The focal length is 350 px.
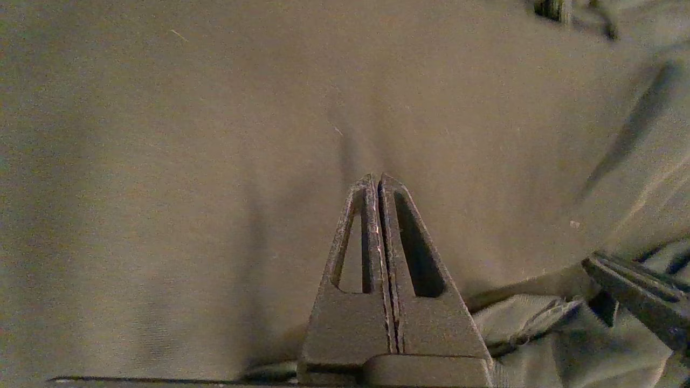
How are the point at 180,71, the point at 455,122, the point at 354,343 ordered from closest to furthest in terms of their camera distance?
the point at 354,343 → the point at 180,71 → the point at 455,122

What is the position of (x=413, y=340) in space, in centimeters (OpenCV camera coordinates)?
(1.4, 3.0, 7.4)

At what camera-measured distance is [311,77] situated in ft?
0.51

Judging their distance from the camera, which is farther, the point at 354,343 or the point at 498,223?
the point at 498,223

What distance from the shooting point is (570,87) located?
0.22m

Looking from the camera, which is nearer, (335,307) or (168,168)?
(335,307)

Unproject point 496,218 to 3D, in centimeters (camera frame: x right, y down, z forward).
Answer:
(8.9, 1.2, 20.7)

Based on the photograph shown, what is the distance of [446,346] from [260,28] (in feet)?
0.44

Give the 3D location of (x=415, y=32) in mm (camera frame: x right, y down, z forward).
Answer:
(34, -81, 171)

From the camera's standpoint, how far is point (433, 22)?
17.3 cm

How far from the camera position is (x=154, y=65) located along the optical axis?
13.4cm

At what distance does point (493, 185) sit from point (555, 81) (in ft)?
0.25

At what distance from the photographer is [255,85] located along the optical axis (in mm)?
147

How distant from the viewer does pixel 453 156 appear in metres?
0.19

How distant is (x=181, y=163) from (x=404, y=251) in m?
0.10

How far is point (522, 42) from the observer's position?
0.19m

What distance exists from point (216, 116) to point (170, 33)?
0.04m

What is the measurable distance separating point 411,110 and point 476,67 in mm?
46

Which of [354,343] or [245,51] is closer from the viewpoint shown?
[354,343]

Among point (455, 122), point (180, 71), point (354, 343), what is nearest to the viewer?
point (354, 343)

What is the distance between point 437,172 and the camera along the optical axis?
18.8 cm

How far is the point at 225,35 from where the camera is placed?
0.459ft
